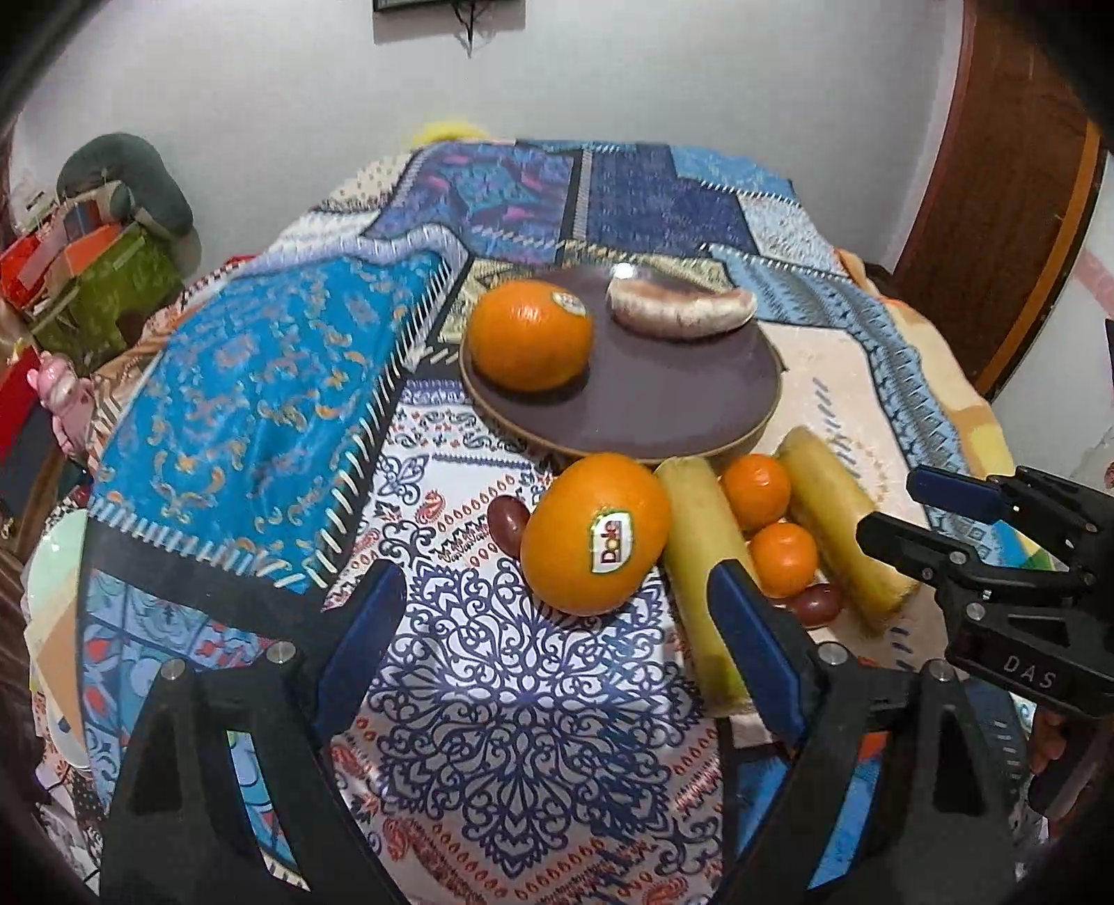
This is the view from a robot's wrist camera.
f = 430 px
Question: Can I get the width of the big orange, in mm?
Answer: 44 millimetres.

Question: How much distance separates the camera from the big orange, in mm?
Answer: 131 millimetres.

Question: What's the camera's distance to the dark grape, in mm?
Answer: 181 millimetres.

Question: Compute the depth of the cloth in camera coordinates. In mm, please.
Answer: 138 millimetres.

